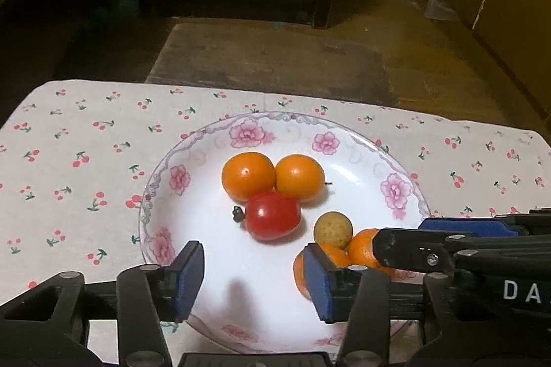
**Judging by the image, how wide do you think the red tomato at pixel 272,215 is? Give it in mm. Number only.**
36

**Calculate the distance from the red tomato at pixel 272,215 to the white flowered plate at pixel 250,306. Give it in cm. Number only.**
5.7

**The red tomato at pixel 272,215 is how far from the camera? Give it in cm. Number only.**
22.4

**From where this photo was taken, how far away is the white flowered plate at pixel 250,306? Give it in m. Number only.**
0.203

